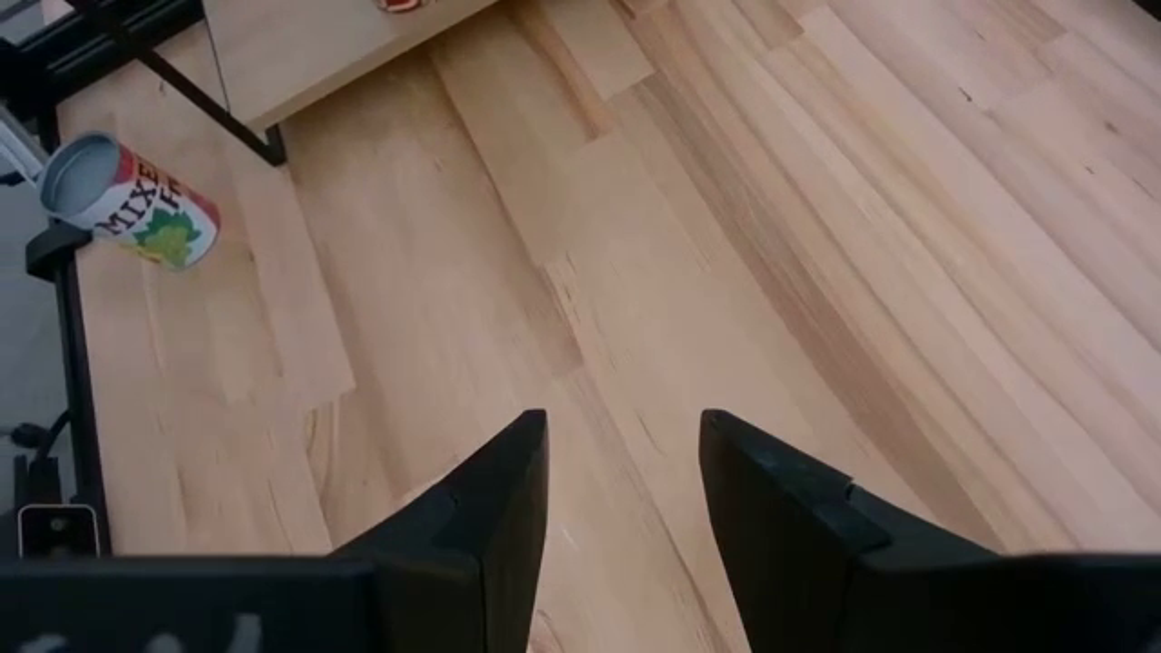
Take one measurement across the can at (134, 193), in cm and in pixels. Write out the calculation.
Actual size ≈ 5.8 cm
Endpoints: (111, 240), (149, 164)
Size in the image = sqrt((149 - 111)^2 + (240 - 164)^2) = 85 px
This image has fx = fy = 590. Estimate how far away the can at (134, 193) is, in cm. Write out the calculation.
Distance = focal length * actual size / size in the image = 590 * 5.8 / 85 = 40.3 cm
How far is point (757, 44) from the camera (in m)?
0.398
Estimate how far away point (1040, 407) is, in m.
0.293
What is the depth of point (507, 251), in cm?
39.0
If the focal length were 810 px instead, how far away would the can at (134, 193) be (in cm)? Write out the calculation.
Distance = focal length * actual size / size in the image = 810 * 5.8 / 85 = 55.3 cm
